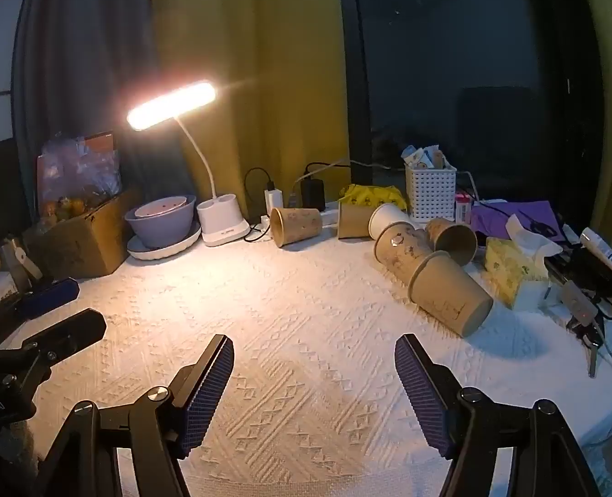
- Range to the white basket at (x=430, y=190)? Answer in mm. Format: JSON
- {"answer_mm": 527}
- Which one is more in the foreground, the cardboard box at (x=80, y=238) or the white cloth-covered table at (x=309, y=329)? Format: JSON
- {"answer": "white cloth-covered table"}
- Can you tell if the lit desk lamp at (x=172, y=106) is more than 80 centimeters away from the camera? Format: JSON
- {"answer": false}
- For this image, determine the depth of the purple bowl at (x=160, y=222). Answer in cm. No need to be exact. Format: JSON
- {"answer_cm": 50}
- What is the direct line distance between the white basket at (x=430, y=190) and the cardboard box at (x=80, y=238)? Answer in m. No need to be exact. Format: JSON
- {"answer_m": 0.71}
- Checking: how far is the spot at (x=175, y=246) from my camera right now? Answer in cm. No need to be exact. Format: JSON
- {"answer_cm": 51}
